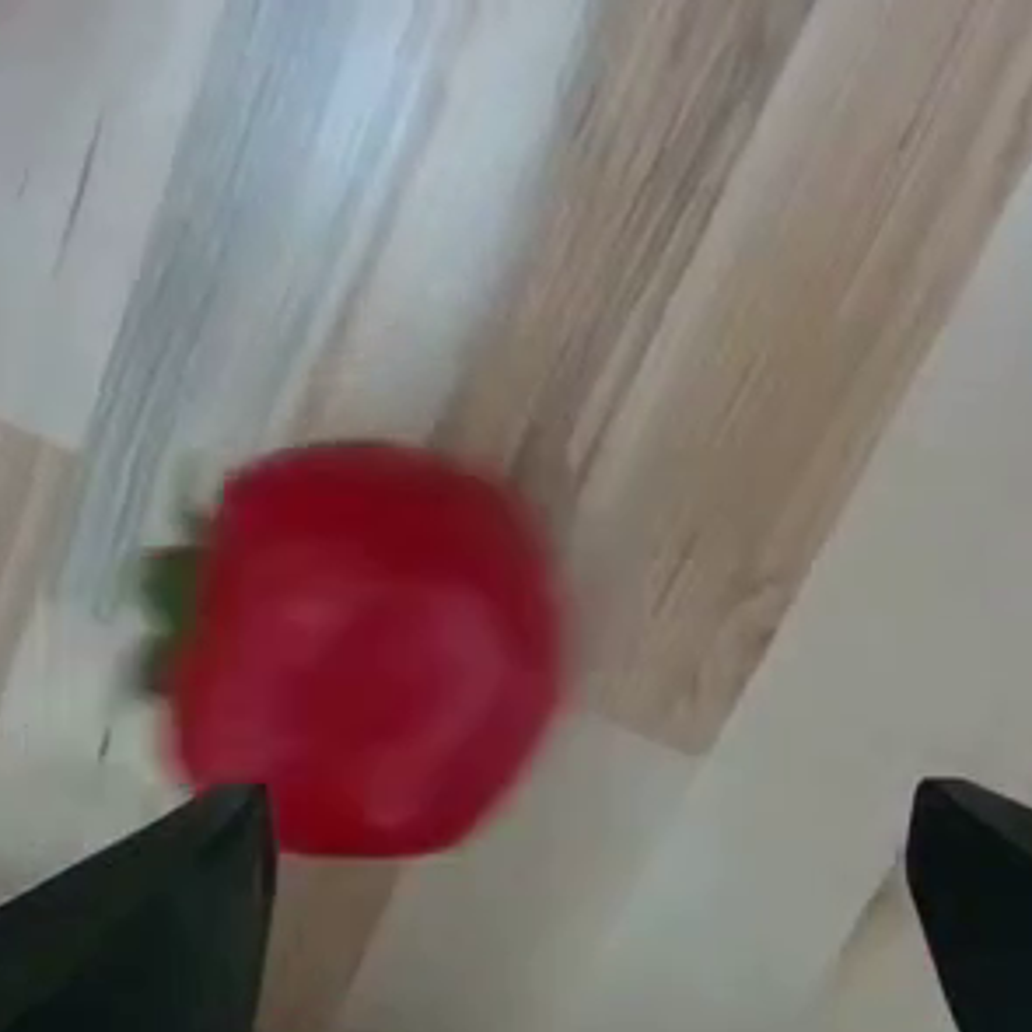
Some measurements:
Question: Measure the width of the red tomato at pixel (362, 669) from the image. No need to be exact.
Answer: around 6cm

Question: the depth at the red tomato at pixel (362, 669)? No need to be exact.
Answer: around 17cm

